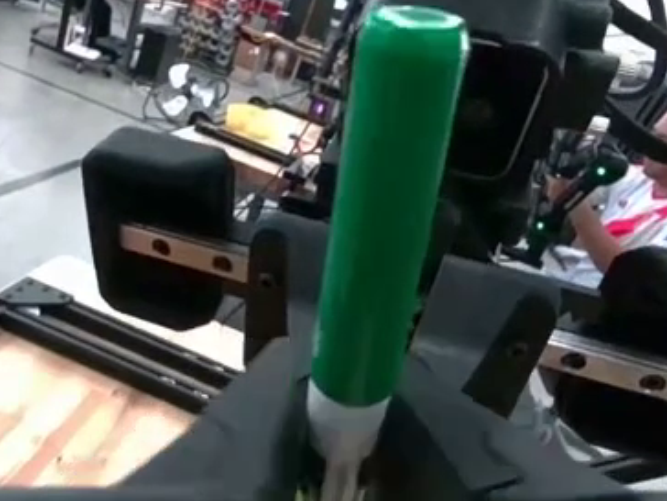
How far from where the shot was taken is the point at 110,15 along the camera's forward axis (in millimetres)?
5057

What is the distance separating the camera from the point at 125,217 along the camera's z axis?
174 millimetres

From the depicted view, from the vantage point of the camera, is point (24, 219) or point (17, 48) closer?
point (24, 219)

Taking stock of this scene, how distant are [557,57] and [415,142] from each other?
0.310 feet

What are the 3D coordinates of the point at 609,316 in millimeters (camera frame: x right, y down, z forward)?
(74, 18, 165)

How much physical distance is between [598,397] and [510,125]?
8.6cm

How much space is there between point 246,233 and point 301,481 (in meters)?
0.106

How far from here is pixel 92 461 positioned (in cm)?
47.9

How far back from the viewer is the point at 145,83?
5351 mm

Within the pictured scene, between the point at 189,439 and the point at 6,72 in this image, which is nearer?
the point at 189,439

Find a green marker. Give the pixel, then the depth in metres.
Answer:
(383,208), 0.067 metres

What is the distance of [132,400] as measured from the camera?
1.861 ft

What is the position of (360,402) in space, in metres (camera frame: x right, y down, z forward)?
(0.003, 0.021, 0.080)

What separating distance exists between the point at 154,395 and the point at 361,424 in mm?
549

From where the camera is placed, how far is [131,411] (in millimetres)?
553

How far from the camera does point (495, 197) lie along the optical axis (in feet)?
0.552

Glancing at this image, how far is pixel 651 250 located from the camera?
0.156 meters

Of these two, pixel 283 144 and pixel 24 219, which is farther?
pixel 24 219
